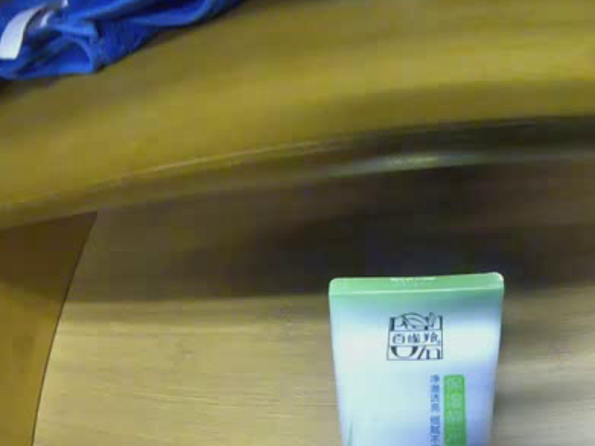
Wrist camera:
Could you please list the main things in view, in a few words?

A green and white tube, blue fabric, wooden surfaces

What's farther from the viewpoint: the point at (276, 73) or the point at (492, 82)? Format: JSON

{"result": "point at (276, 73)"}

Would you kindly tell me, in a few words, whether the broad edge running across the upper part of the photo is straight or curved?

Gently curved

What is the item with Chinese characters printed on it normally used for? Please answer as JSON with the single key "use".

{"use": "holding and dispensing a cream or cleanser"}

